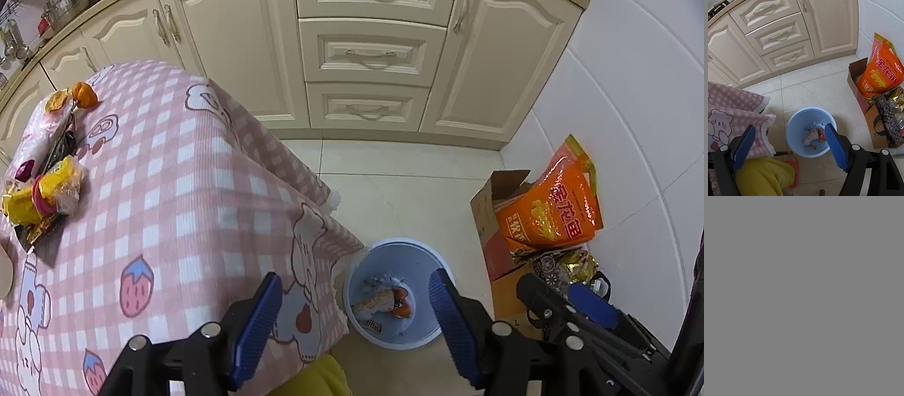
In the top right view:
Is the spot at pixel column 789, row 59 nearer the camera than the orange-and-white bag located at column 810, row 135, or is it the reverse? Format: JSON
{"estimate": "orange-and-white bag located at column 810, row 135"}
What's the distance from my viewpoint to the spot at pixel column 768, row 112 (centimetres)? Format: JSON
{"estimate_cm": 90.3}
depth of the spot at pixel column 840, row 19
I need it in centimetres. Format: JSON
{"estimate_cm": 61.9}
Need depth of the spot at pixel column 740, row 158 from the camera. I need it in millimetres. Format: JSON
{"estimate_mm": 65}
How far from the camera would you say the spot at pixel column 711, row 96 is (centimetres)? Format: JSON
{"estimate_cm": 24.7}
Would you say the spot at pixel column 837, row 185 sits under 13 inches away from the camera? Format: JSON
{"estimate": false}
